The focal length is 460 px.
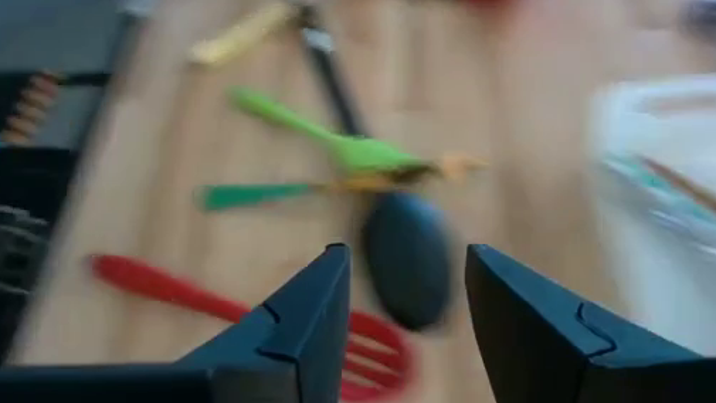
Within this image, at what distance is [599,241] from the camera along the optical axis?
326mm

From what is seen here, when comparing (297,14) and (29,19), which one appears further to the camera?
(29,19)

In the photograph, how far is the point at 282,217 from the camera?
14.85 inches

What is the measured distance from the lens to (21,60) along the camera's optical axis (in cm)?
52.9

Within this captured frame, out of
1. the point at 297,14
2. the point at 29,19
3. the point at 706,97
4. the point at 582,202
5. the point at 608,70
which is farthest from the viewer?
the point at 29,19

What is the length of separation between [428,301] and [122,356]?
22.6cm

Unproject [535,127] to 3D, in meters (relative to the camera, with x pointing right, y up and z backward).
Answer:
(0.149, 0.063, -0.382)

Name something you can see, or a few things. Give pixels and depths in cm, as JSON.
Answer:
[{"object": "black spoon", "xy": [409, 275], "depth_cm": 32.1}]

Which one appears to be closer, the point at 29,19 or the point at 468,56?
the point at 468,56

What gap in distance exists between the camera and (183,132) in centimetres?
43.7

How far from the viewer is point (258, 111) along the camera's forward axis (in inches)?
16.95

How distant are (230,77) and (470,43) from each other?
0.238 m

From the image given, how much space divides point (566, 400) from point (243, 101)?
1.370 feet

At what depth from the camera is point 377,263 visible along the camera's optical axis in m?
0.327

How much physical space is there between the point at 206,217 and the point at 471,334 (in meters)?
0.229

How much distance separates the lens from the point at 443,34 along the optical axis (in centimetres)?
44.7

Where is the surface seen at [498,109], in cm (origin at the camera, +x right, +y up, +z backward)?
(12.2, 7.9, -39.5)

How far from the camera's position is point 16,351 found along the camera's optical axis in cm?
35.9
